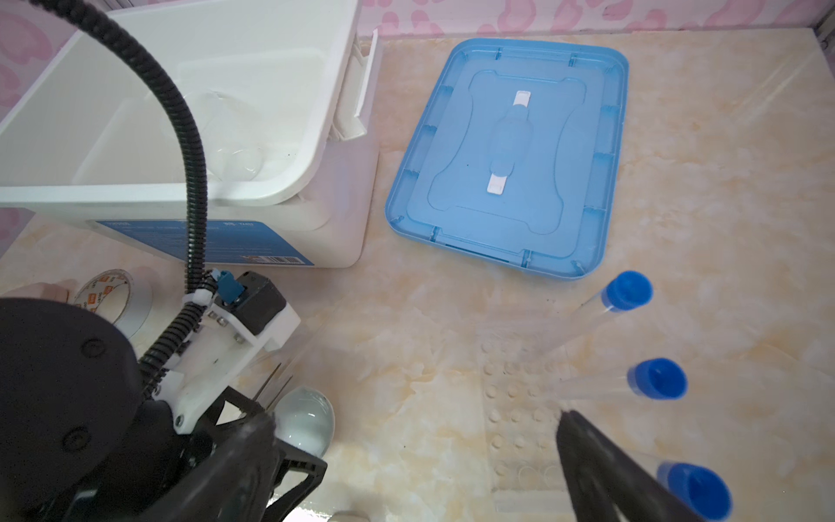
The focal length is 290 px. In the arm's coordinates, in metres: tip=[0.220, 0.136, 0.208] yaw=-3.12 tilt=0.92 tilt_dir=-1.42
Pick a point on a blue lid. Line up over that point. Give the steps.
Blue lid: at (502, 189)
Spot straight below the gripper: (449, 416)
Offset right in the image ≈ 0.078 m
Offset up in the image ≈ 0.228 m
Image right, in the arm's axes = (cos(yaw), sin(yaw)) = (cos(-3.12), sin(-3.12)) = (-1.000, -0.022)
Image up, in the arm's axes = (-sin(yaw), cos(yaw)) = (0.022, -1.000)
Move = offset right × image right + offset up × image up = 0.078 × (-1.000, -0.022) + 0.228 × (0.022, -1.000) = (-0.073, -0.230) m
Goal = tip + move = (0.220, 0.136) + (-0.073, -0.230) = (0.147, -0.094) m
Distance to move = √((-0.073)² + (-0.230)²) = 0.241 m
Already lined up (within 0.02 m)? 0.241 ≥ 0.02, so no
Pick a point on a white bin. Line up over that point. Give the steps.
White bin: at (91, 167)
Spot straight below the gripper: (449, 416)
Offset right in the image ≈ -0.365 m
Offset up in the image ≈ 0.230 m
Image right, in the arm's axes = (cos(yaw), sin(yaw)) = (cos(-3.12), sin(-3.12)) = (-1.000, -0.022)
Image up, in the arm's axes = (-sin(yaw), cos(yaw)) = (0.022, -1.000)
Move = offset right × image right + offset up × image up = -0.365 × (-1.000, -0.022) + 0.230 × (0.022, -1.000) = (0.370, -0.222) m
Goal = tip + move = (0.220, 0.136) + (0.370, -0.222) = (0.590, -0.086) m
Distance to move = √(0.370² + (-0.222)²) = 0.431 m
Already lined up (within 0.02 m)? 0.431 ≥ 0.02, so no
